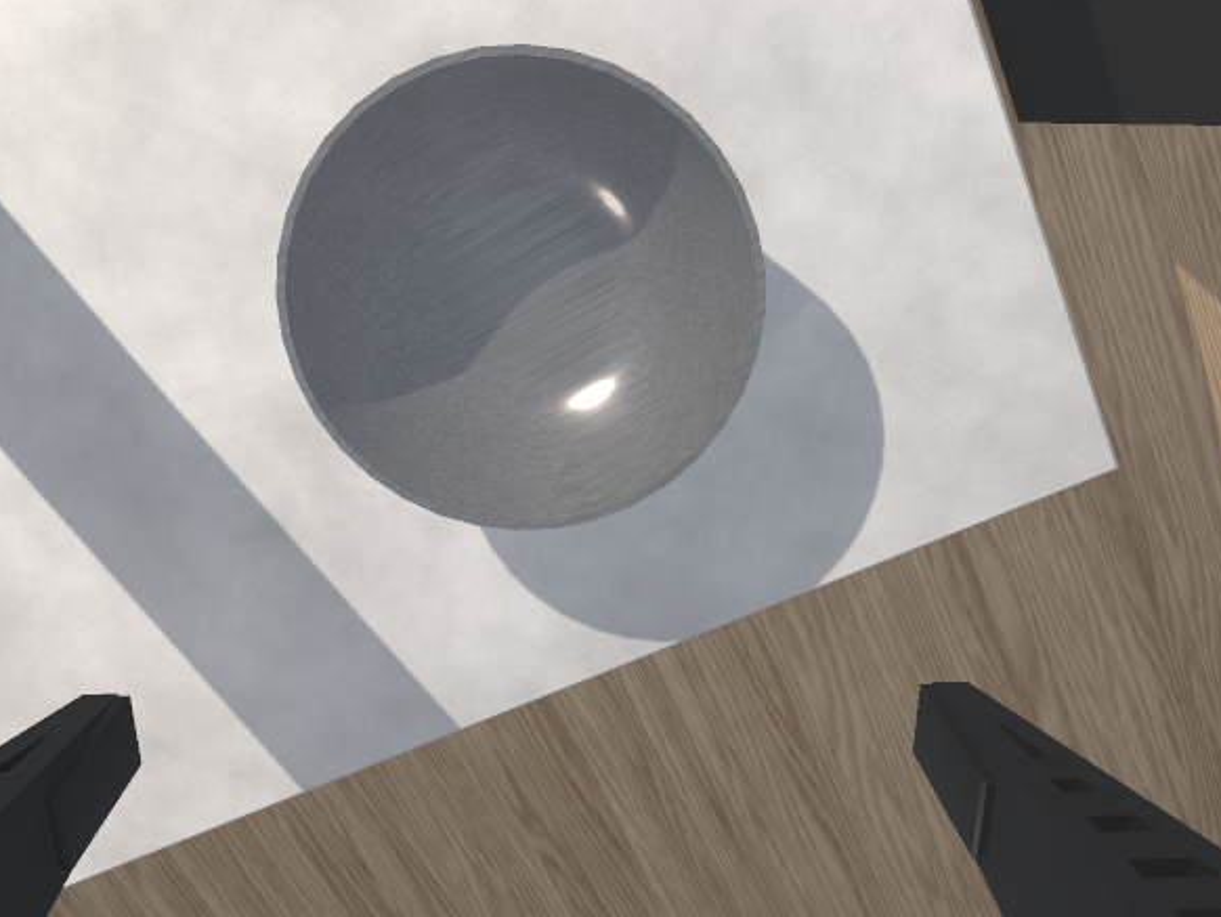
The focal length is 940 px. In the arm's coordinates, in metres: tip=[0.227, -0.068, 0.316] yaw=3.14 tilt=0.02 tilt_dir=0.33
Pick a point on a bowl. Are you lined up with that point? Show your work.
Bowl: at (521, 286)
Where the gripper would land: (564, 303)
Error right in the picture ~ -0.017 m
Error up in the picture ~ 0.007 m
Picture right, in the arm's axes = (cos(yaw), sin(yaw)) = (cos(3.14), sin(3.14)) = (-1.000, 0.002)
Picture up, in the arm's axes = (-sin(yaw), cos(yaw)) = (-0.002, -1.000)
Move = error right * picture right + error up * picture up = -0.017 * (-1.000, 0.002) + 0.007 * (-0.002, -1.000) = (0.017, -0.007) m
New position = tip + move = (0.227, -0.068) + (0.017, -0.007) = (0.244, -0.075) m
Distance to move = sqrt(0.017**2 + (-0.007)**2) = 0.018 m
Lined up (within 0.02 m)? 0.018 < 0.02, so yes
